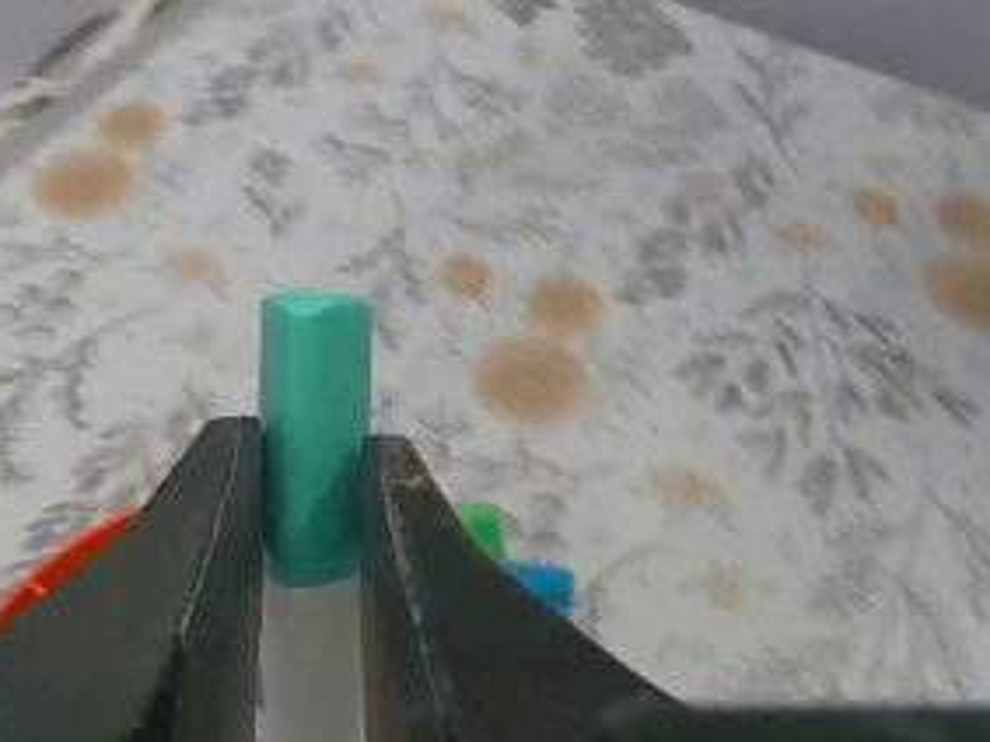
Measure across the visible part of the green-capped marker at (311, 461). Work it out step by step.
True span: about 3.2 cm
Endpoints: (307, 586), (318, 296)
Span in the image = sqrt((318 - 307)^2 + (586 - 296)^2) = 290 px
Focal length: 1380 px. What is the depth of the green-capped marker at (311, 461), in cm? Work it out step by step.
Distance = focal length * true span / span in the image = 1380 * 3.2 / 290 = 15.2 cm
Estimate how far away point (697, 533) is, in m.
0.451
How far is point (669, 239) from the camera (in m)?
0.545
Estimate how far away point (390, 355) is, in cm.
50.5
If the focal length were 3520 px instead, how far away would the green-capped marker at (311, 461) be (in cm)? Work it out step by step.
Distance = focal length * true span / span in the image = 3520 * 3.2 / 290 = 38.8 cm
